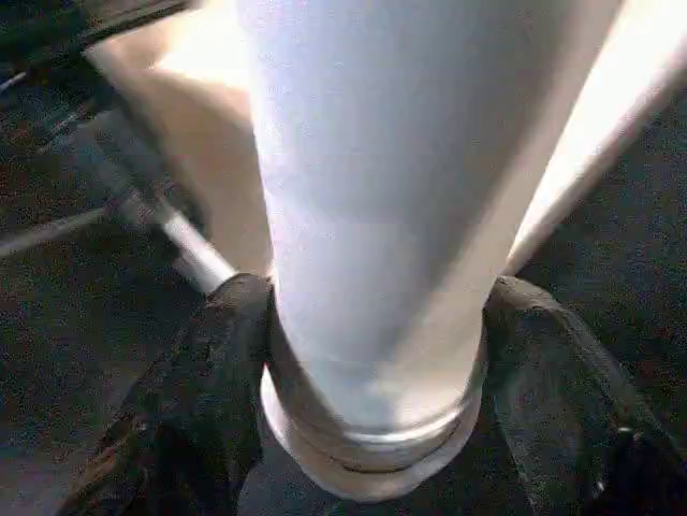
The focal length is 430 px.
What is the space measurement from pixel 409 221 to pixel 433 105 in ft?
0.055

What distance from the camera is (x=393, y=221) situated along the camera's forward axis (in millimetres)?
60

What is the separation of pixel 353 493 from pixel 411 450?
1.8 cm

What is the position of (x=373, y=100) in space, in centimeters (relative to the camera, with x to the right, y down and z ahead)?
(0.3, -1.9, 5.0)

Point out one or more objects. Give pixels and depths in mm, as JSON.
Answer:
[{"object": "white leg", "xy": [375, 192], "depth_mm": 57}]

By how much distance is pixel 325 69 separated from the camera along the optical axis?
49mm

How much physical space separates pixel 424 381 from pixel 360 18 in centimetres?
6.6

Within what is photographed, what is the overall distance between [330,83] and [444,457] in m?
0.085

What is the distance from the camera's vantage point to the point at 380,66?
0.047 metres

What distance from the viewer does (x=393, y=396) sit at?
0.282 ft

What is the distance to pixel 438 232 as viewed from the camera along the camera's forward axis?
6.2 centimetres

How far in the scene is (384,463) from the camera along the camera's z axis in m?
0.095

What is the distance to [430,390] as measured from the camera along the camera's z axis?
87mm

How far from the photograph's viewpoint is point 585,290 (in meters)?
0.142

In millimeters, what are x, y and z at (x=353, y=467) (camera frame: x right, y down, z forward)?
(2, 46, 97)
